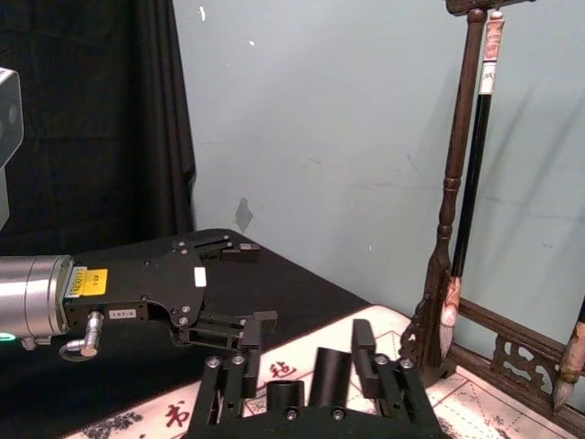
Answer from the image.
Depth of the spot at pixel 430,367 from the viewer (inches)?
about 13.3 in
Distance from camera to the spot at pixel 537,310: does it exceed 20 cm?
yes
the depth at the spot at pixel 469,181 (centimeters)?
about 25.9 cm
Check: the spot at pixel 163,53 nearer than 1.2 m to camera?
yes
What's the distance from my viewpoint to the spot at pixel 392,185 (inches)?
about 18.2 in
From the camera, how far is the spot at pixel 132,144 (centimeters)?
about 83.8 cm
